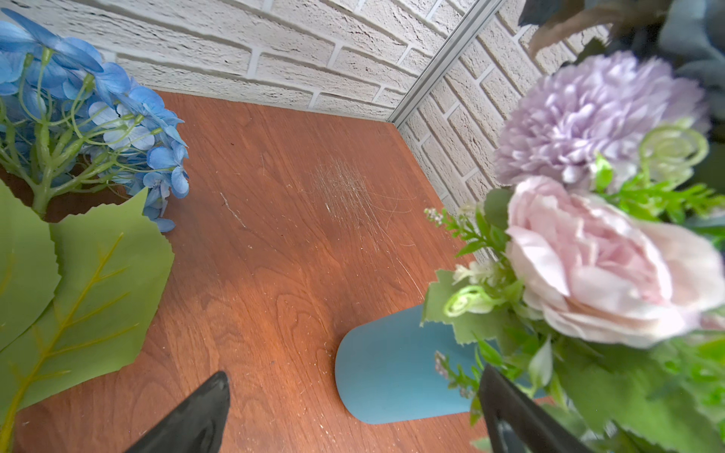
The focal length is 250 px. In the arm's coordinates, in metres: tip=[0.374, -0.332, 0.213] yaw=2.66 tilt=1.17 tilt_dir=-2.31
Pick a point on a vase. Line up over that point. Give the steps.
Vase: pixel (391, 387)
Where the gripper would land: (239, 416)
Offset right in the image ≈ 0.109 m
Offset up in the image ≈ 0.019 m
Image right, in the arm's axes = (cos(yaw), sin(yaw)) = (cos(2.66), sin(2.66)) = (-0.886, 0.463)
Image up, in the arm's axes = (-sin(yaw), cos(yaw)) = (-0.463, -0.886)
Move = offset right × image right + offset up × image up = 0.109 × (-0.886, 0.463) + 0.019 × (-0.463, -0.886) = (-0.105, 0.034) m
Target = tip + move = (0.374, -0.332) + (-0.105, 0.034) = (0.269, -0.298) m
Length of the move = √((-0.105)² + 0.034²) = 0.110 m
Lined up to begin with (within 0.02 m)? 0.110 ≥ 0.02, so no
